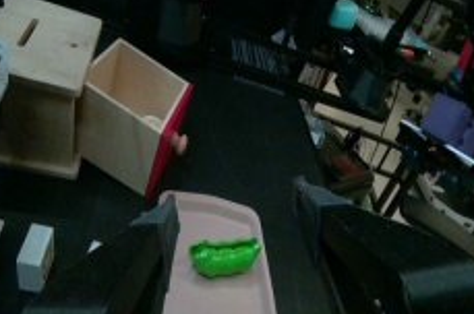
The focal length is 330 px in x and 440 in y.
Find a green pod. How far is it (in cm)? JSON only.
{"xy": [224, 259], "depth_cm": 38.9}
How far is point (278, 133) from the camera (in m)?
0.649
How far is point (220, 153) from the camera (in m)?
0.553
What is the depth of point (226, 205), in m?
0.475
